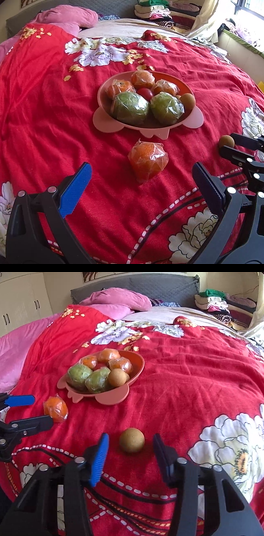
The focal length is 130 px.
> How far off is the pink bowl at (109, 122) from whoever took this picture? [cm] Use a full sentence.
From where the picture was taken, the pink bowl at (109, 122) is about 15.9 centimetres away.
> how far behind the surface at (53, 169), depth-wise, is the surface at (37, 111)? [cm] Answer in a sentence.
The distance from the camera to the surface at (37, 111) minus the distance to the surface at (53, 169) comes out to 5.6 centimetres.
> The surface at (65, 116) and the surface at (50, 43): how much farther off is the second one? [cm] Use a full sentence.
From the camera, the surface at (50, 43) is more distant than the surface at (65, 116) by 7.4 centimetres.
> need distance the surface at (53, 169) to the pink bowl at (109, 122)
[cm] Use a full sentence.
The surface at (53, 169) and the pink bowl at (109, 122) are 9.3 centimetres apart.
> how far is the surface at (37, 111) from the surface at (50, 43) in real life
[cm] Use a full sentence.
The segment joining the surface at (50, 43) and the surface at (37, 111) has a length of 24.7 centimetres.
> Check which of the surface at (201, 123) and the surface at (238, 68) is farther from the camera. Use a full sentence.
Between the surface at (201, 123) and the surface at (238, 68), the greater distance from the camera belongs to the surface at (238, 68).
> From the camera, how far is the surface at (164, 23)? [cm] Use a full sentence.
The picture puts the surface at (164, 23) at a depth of 106.6 centimetres.
> The surface at (201, 123) to the surface at (65, 116), how far? [cm] Use a full sentence.
Between the surface at (201, 123) and the surface at (65, 116), the distance is 20.0 centimetres.
